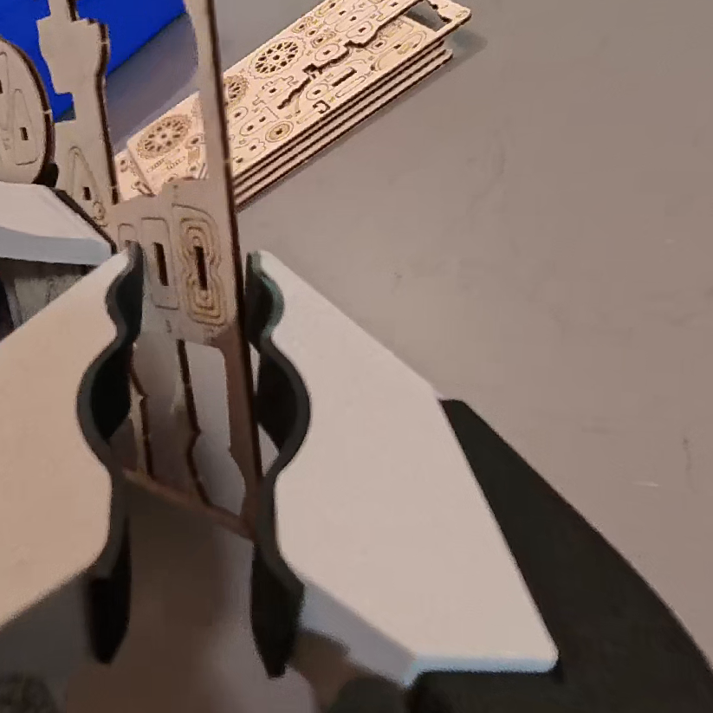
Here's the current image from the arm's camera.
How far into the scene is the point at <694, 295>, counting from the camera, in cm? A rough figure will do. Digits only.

23

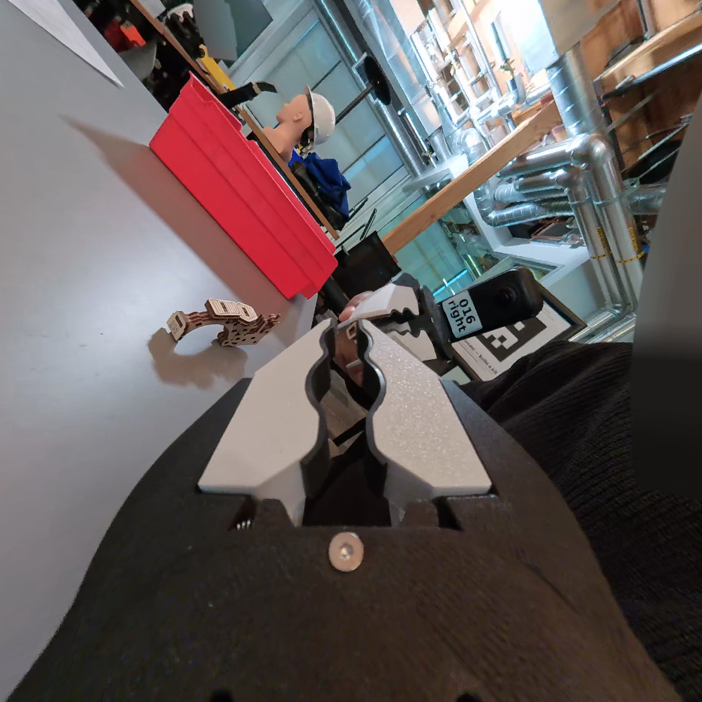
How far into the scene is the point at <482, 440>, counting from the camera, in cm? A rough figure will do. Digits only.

7

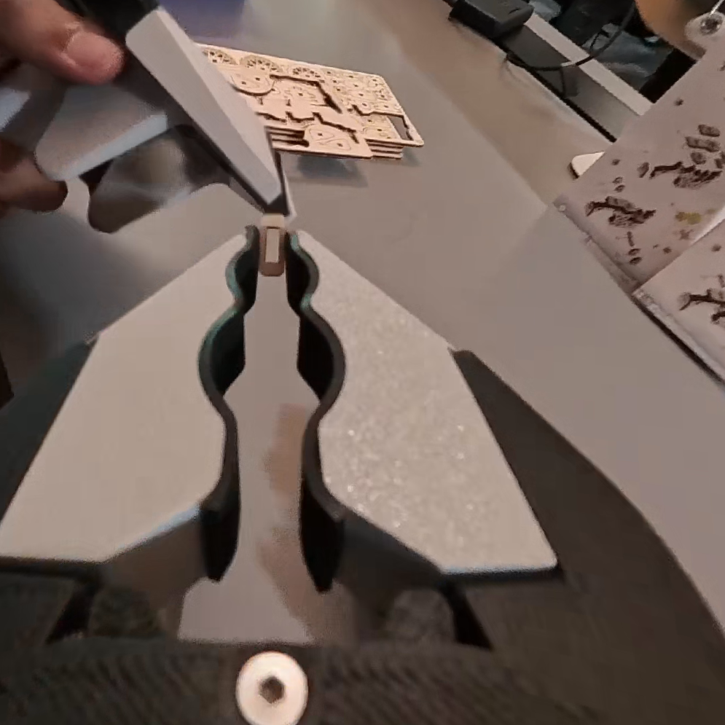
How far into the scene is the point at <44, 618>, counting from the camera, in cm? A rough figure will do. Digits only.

6

